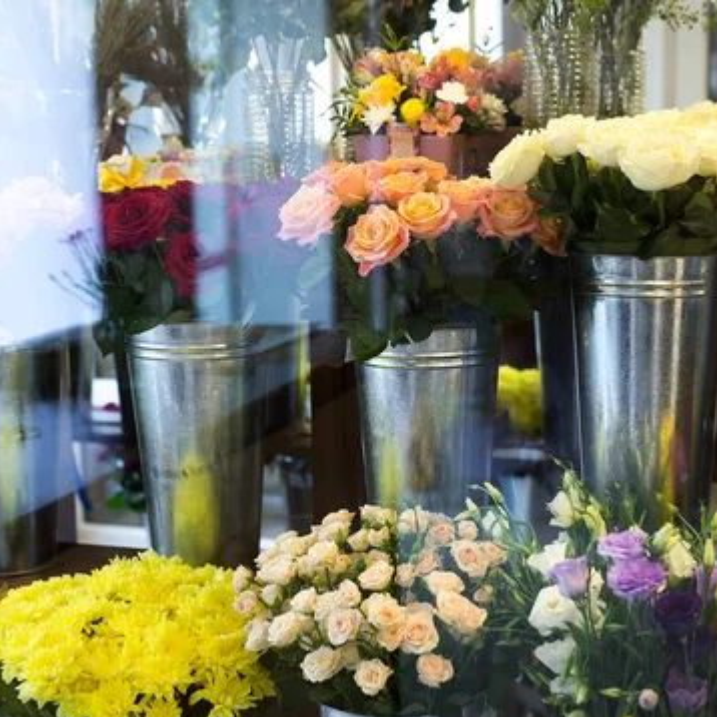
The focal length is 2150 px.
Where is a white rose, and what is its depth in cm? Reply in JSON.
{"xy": [659, 161], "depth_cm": 283.6}
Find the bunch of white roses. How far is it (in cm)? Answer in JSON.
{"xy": [647, 151], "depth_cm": 284.3}
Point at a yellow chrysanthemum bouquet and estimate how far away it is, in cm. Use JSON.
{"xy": [121, 665], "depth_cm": 271.3}
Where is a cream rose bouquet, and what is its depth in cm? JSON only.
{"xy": [643, 181], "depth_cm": 286.1}
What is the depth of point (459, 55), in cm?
331.3
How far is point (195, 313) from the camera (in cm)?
309.6
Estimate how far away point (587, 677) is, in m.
2.599
